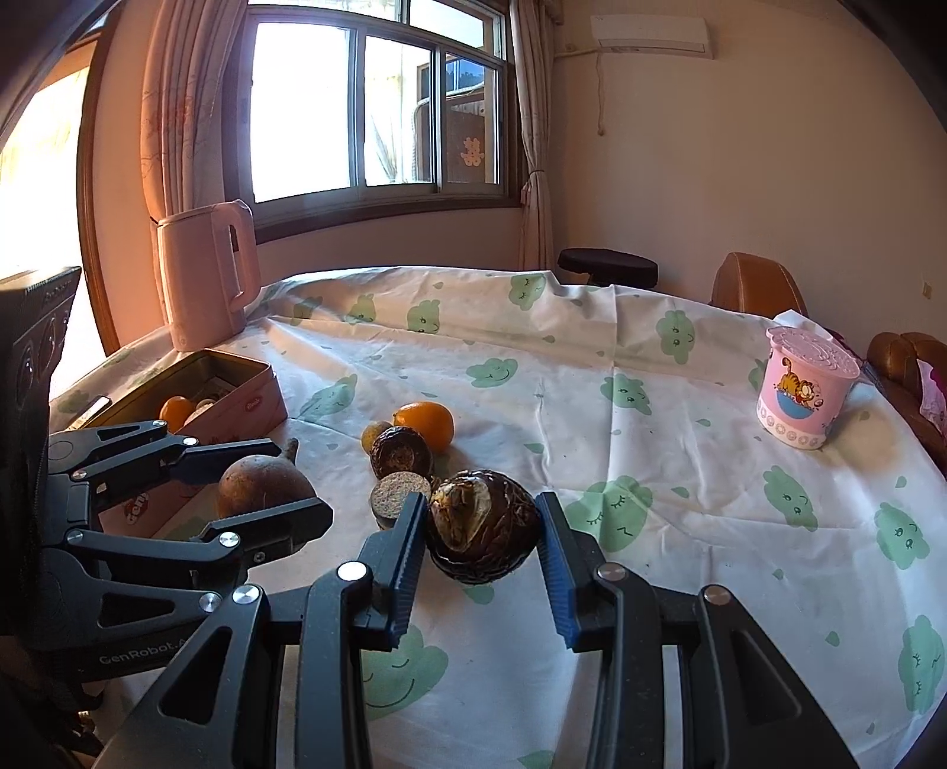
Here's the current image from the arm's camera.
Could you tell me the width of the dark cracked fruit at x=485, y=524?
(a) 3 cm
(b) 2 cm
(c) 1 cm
a
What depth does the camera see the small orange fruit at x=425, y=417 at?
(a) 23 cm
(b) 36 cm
a
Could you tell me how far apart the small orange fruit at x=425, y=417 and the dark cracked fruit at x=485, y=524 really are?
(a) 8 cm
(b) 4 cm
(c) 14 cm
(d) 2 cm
c
